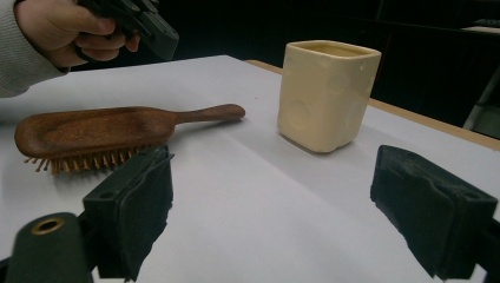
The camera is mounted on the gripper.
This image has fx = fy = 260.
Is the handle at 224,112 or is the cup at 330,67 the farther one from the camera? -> handle
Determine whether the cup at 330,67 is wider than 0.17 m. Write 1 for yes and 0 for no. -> 0
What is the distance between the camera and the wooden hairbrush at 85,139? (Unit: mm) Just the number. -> 226
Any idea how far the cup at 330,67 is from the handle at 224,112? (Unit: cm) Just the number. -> 14.5
